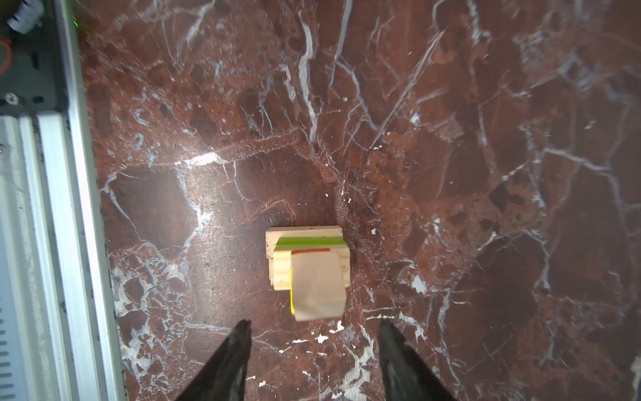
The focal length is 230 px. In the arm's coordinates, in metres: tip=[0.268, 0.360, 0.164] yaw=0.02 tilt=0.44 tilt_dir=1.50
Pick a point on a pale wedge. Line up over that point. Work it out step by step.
Pale wedge: pixel (317, 284)
Going straight down, the gripper lands at: (307, 294)
Offset right in the picture ~ 0.006 m
Offset up in the picture ~ 0.005 m
Picture right, in the arm's axes = (cos(yaw), sin(yaw)) = (cos(0.02), sin(0.02)) = (1.000, 0.020)
Picture up, in the arm's axes = (-sin(yaw), cos(yaw)) = (-0.020, 1.000)
Move = offset right * picture right + offset up * picture up = 0.006 * (1.000, 0.020) + 0.005 * (-0.020, 1.000) = (0.006, 0.005) m
Goal = tip + move = (0.268, 0.360) + (0.006, 0.005) = (0.274, 0.365) m
Length of the move = sqrt(0.006**2 + 0.005**2) = 0.008 m
Lined up before the move (within 0.02 m)? 0.008 < 0.02, so yes
